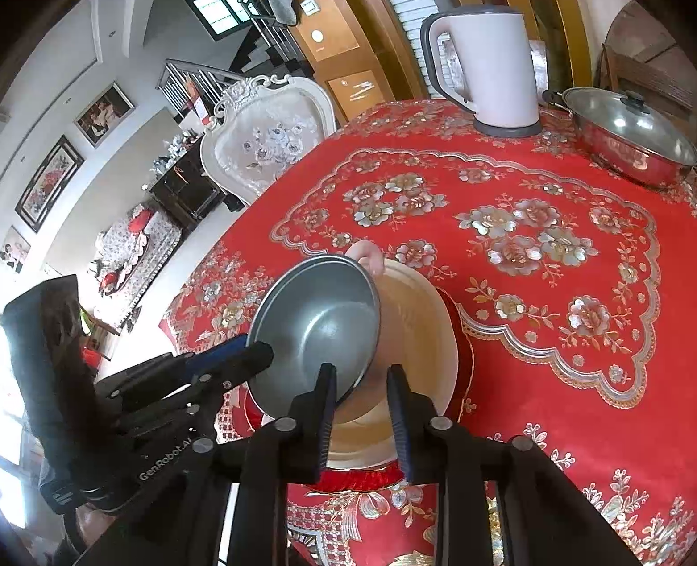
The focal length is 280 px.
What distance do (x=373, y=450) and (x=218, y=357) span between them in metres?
0.112

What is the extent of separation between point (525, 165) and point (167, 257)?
3.511 meters

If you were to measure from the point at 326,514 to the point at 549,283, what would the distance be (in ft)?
0.983

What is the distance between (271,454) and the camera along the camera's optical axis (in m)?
0.065

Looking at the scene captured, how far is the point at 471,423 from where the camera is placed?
180 mm

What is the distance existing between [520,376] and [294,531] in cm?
24.7

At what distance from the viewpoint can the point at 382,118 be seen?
0.607 metres

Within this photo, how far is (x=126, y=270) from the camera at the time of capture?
2.581 metres

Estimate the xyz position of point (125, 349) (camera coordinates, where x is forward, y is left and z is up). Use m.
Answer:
(2.306, 2.561, -0.696)

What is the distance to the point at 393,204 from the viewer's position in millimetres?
373

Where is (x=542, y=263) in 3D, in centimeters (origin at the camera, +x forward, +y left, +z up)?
(22.8, -19.5, 2.3)

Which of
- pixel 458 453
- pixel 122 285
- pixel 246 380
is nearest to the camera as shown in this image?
pixel 458 453

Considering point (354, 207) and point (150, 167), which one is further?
point (150, 167)

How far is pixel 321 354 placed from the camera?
180 mm

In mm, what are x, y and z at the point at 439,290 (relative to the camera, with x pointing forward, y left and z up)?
(264, -90, -7)

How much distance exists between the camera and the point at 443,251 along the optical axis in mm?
290

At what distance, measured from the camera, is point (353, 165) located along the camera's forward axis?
1.630ft

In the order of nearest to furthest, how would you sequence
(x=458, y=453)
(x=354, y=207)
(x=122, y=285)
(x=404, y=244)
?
1. (x=458, y=453)
2. (x=404, y=244)
3. (x=354, y=207)
4. (x=122, y=285)

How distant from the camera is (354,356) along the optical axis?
0.544ft

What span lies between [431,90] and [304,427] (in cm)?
127.0

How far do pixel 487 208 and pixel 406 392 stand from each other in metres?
0.284

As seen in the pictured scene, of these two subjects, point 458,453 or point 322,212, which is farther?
point 322,212

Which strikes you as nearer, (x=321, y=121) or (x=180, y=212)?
(x=321, y=121)
